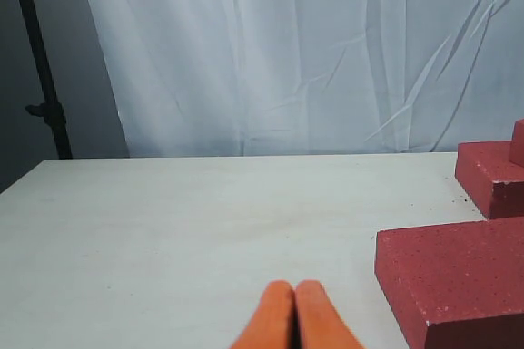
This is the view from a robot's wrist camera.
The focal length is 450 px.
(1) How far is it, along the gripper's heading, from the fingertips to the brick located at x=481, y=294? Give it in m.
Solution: 0.183m in the pointing direction.
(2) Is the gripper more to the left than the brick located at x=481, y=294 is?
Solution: Yes
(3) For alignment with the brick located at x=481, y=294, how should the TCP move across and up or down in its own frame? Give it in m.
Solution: Move the gripper 0.139m right and 0.110m down.
